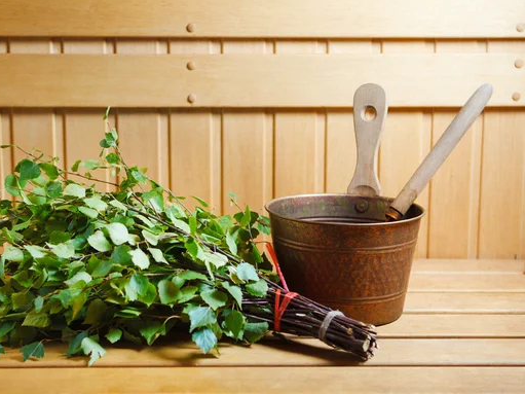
<question>How broad is the copper bucket seen at (350, 233) in metres? Digits only.</question>
<answer>0.22</answer>
<question>What's the physical length of the copper bucket seen at (350, 233) in metres? Digits only.</question>
<answer>0.34</answer>
